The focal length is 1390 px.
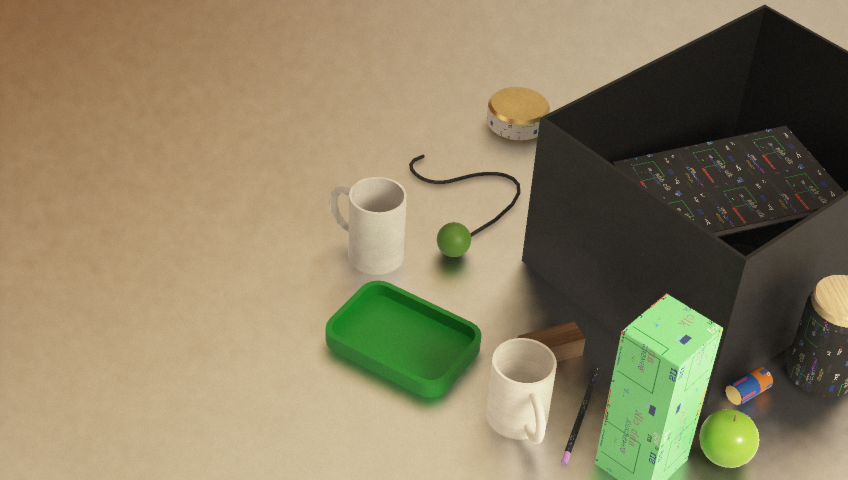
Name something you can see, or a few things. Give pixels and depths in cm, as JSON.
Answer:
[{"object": "book", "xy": [738, 180], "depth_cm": 165.1}]

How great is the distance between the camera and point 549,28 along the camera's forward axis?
6.926 ft

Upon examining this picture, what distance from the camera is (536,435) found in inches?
57.14

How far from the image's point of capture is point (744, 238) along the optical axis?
1728 mm

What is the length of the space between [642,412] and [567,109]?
0.385m

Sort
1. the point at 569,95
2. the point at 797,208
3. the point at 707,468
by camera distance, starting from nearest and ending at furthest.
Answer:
the point at 707,468 → the point at 797,208 → the point at 569,95

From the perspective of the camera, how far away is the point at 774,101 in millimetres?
1825

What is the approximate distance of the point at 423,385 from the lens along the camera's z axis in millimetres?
1534

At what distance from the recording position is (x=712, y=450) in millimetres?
1464

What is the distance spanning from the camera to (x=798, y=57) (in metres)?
1.764

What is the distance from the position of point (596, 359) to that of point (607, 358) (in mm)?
13

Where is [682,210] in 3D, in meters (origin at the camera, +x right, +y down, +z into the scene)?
(0.299, -0.034, 1.610)

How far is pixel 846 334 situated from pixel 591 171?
326 millimetres

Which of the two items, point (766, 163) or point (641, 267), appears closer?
point (641, 267)

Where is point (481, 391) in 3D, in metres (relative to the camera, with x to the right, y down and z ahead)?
(0.064, 0.169, 1.555)

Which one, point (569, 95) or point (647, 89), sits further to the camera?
point (569, 95)

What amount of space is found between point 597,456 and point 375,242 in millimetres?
376

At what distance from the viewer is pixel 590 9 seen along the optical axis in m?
2.157
